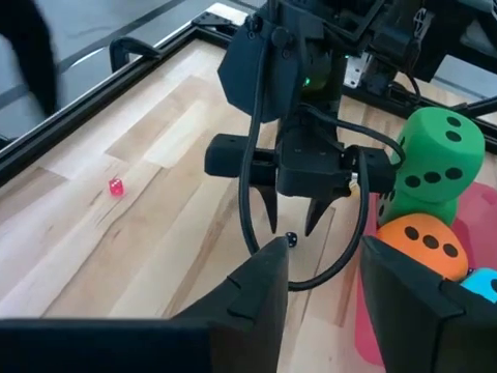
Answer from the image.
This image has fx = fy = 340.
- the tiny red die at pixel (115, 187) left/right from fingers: left 0.22 meters
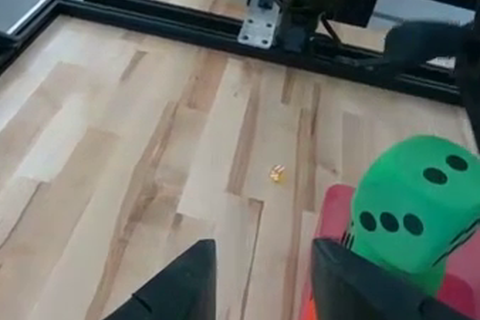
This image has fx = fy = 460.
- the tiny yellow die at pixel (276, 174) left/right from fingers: right 0.05 meters
